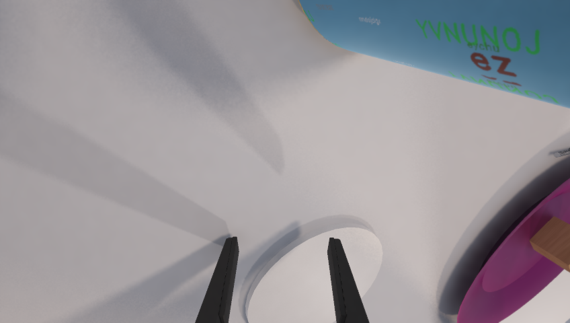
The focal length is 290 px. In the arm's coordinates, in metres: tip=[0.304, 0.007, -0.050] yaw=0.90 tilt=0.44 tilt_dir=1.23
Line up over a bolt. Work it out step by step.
Bolt: pixel (562, 153)
Going straight down, the gripper lands at: (273, 228)
Error right in the image ≈ 0.240 m
Error up in the image ≈ -0.005 m (measured parallel to the ground, though from here the point appears above the landing spot)
Image right, in the arm's axes = (cos(yaw), sin(yaw)) = (cos(0.90), sin(0.90)) = (0.622, 0.783)
Image up, in the arm's axes = (-sin(yaw), cos(yaw)) = (-0.783, 0.622)
Move = error right × image right + error up × image up = 0.240 × (0.622, 0.783) + (-0.005) × (-0.783, 0.622) = (0.153, 0.185) m
Goal = tip + move = (0.304, 0.007) + (0.153, 0.185) = (0.457, 0.192) m
Distance to move = √(0.153² + 0.185²) = 0.240 m
Lined up before the move (within 0.02 m)? 0.240 ≥ 0.02, so no
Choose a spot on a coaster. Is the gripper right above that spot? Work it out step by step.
Coaster: pixel (308, 277)
Going straight down, the gripper lands at: (273, 228)
Error right in the image ≈ 0.019 m
Error up in the image ≈ -0.041 m
Image right, in the arm's axes = (cos(yaw), sin(yaw)) = (cos(0.90), sin(0.90)) = (0.622, 0.783)
Image up, in the arm's axes = (-sin(yaw), cos(yaw)) = (-0.783, 0.622)
Move = error right × image right + error up × image up = 0.019 × (0.622, 0.783) + (-0.041) × (-0.783, 0.622) = (0.044, -0.011) m
Goal = tip + move = (0.304, 0.007) + (0.044, -0.011) = (0.348, -0.004) m
Distance to move = √(0.044² + (-0.011)²) = 0.045 m
Lined up (within 0.02 m)? 0.045 ≥ 0.02, so no
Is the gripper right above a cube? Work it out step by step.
Cube: pixel (554, 242)
Going straight down, the gripper lands at: (273, 228)
Error right in the image ≈ 0.289 m
Error up in the image ≈ -0.108 m
Image right, in the arm's axes = (cos(yaw), sin(yaw)) = (cos(0.90), sin(0.90)) = (0.622, 0.783)
Image up, in the arm's axes = (-sin(yaw), cos(yaw)) = (-0.783, 0.622)
Move = error right × image right + error up × image up = 0.289 × (0.622, 0.783) + (-0.108) × (-0.783, 0.622) = (0.264, 0.159) m
Goal = tip + move = (0.304, 0.007) + (0.264, 0.159) = (0.568, 0.166) m
Distance to move = √(0.264² + 0.159²) = 0.308 m
Lined up (within 0.02 m)? 0.308 ≥ 0.02, so no
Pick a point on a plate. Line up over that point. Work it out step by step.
Plate: pixel (515, 264)
Going straight down, the gripper lands at: (273, 228)
Error right in the image ≈ 0.284 m
Error up in the image ≈ -0.154 m
Image right, in the arm's axes = (cos(yaw), sin(yaw)) = (cos(0.90), sin(0.90)) = (0.622, 0.783)
Image up, in the arm's axes = (-sin(yaw), cos(yaw)) = (-0.783, 0.622)
Move = error right × image right + error up × image up = 0.284 × (0.622, 0.783) + (-0.154) × (-0.783, 0.622) = (0.297, 0.127) m
Goal = tip + move = (0.304, 0.007) + (0.297, 0.127) = (0.601, 0.134) m
Distance to move = √(0.297² + 0.127²) = 0.323 m
Lined up before the move (within 0.02 m)? 0.323 ≥ 0.02, so no
